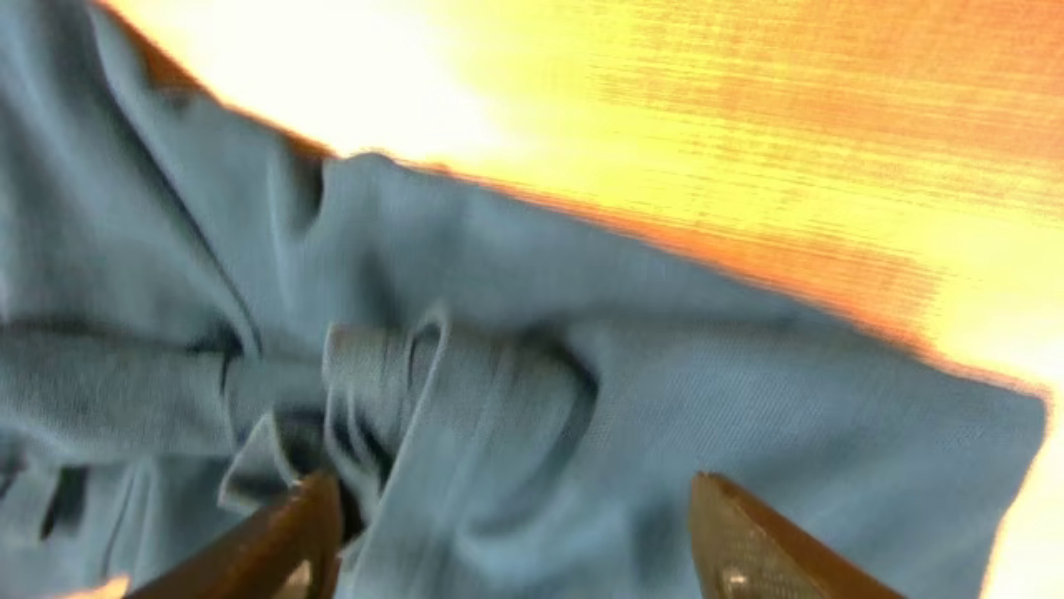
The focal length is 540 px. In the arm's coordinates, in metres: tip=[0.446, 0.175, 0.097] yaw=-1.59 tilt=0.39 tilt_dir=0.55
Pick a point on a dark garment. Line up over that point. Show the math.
Dark garment: pixel (516, 418)
Where the gripper would land: (585, 374)
Offset right in the picture ≈ -0.019 m
Offset up in the picture ≈ -0.010 m
Picture right, in the arm's axes = (cos(yaw), sin(yaw)) = (cos(-1.59), sin(-1.59)) = (-0.019, -1.000)
Picture up, in the arm's axes = (-sin(yaw), cos(yaw)) = (1.000, -0.019)
Move = offset right · picture right + offset up · picture up = -0.019 · (-0.019, -1.000) + (-0.010) · (1.000, -0.019) = (-0.010, 0.019) m
Goal = tip + move = (0.446, 0.175) + (-0.010, 0.019) = (0.436, 0.194) m
Distance to move = √((-0.010)² + 0.019²) = 0.021 m
Lined up to begin with (within 0.02 m)? 0.021 ≥ 0.02, so no
